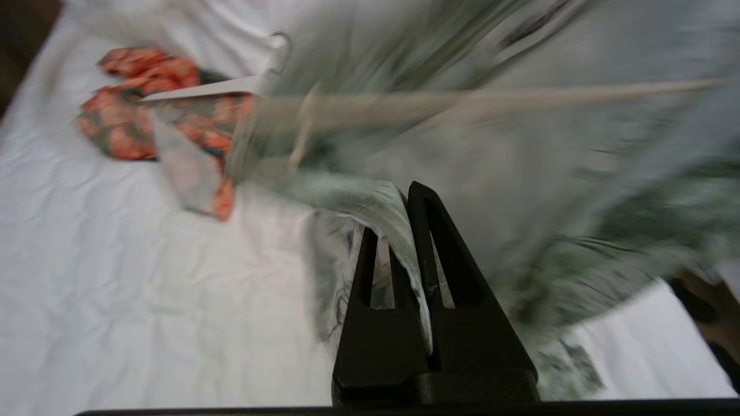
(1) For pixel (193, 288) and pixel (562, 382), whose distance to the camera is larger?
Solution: Looking at pixel (193, 288) and pixel (562, 382), the one further back is pixel (193, 288).
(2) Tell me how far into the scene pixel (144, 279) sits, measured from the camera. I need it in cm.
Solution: Along the camera's viewing axis, pixel (144, 279) is 57.2 centimetres out.
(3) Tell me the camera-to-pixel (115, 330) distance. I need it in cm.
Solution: Measured from the camera, pixel (115, 330) is 52.6 centimetres away.
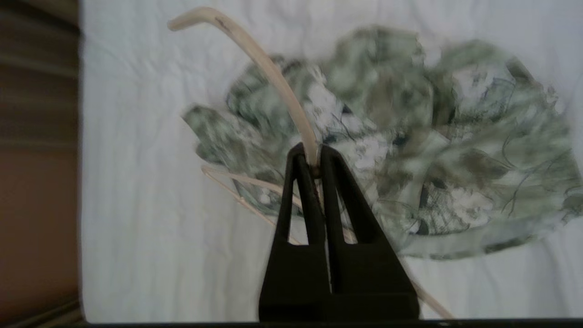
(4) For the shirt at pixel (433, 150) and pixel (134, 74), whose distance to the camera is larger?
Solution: Looking at the shirt at pixel (433, 150) and pixel (134, 74), the one further back is pixel (134, 74).
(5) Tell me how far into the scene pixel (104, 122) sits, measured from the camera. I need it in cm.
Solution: Along the camera's viewing axis, pixel (104, 122) is 68.5 centimetres out.
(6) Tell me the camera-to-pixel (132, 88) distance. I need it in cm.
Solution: Measured from the camera, pixel (132, 88) is 64.4 centimetres away.
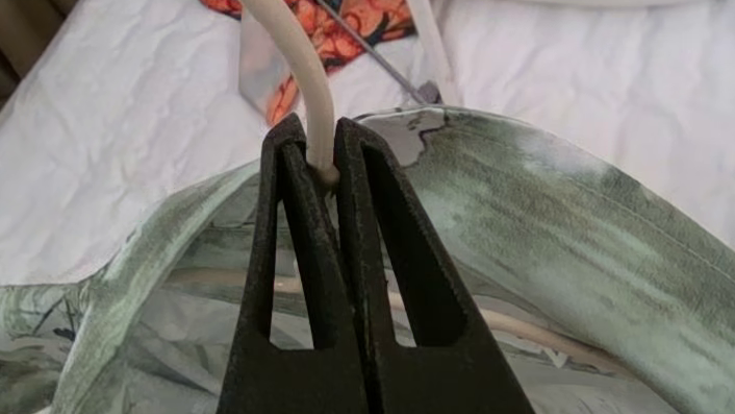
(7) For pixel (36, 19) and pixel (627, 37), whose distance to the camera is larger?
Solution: Looking at pixel (36, 19) and pixel (627, 37), the one further back is pixel (36, 19).
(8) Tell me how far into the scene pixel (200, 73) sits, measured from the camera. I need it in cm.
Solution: Along the camera's viewing axis, pixel (200, 73) is 94.5 centimetres out.
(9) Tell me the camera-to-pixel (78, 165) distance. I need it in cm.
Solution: Measured from the camera, pixel (78, 165) is 90.2 centimetres away.
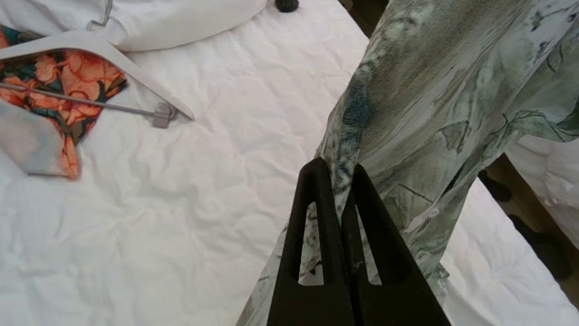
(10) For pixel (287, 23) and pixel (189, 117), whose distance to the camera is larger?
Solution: Looking at pixel (287, 23) and pixel (189, 117), the one further back is pixel (287, 23).
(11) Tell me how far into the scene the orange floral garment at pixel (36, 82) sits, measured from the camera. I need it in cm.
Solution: Along the camera's viewing axis, the orange floral garment at pixel (36, 82) is 73.5 centimetres out.
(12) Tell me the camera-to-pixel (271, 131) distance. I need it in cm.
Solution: Measured from the camera, pixel (271, 131) is 77.8 centimetres away.
